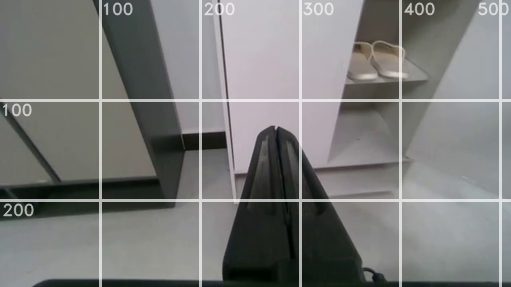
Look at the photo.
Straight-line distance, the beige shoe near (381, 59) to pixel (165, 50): five hundred forty-two millimetres.
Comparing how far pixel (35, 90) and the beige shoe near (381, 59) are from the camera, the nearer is pixel (35, 90).
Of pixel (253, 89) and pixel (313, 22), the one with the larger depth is pixel (253, 89).
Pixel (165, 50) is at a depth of six hundred eighty-seven millimetres.
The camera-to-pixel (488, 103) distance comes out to five hundred millimetres.
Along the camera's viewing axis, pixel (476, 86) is four hundred ninety-eight millimetres out.
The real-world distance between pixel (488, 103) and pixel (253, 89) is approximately four hundred fifty-five millimetres.
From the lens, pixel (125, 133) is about five hundred thirty-six millimetres away.
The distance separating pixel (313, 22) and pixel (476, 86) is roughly three hundred fifty-one millimetres.
